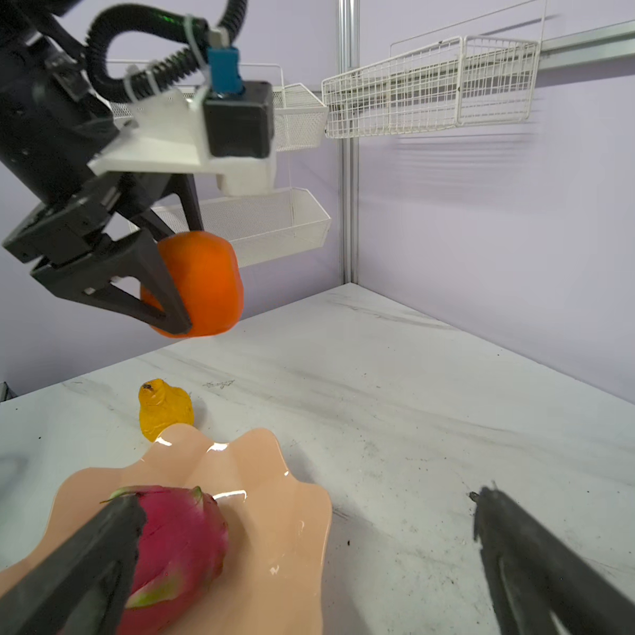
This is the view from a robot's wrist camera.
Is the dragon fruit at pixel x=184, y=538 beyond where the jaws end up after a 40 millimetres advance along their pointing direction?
Yes
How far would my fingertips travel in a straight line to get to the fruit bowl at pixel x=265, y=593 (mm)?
244
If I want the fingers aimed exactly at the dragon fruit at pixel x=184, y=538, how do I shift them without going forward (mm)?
77 left / 150 down
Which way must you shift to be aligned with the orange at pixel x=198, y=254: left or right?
left
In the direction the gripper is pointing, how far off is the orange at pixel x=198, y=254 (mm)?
171
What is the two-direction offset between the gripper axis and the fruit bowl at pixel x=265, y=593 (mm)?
27 left / 224 down
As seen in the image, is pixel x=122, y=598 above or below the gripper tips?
Below
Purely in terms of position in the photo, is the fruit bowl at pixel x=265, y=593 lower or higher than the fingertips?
Lower
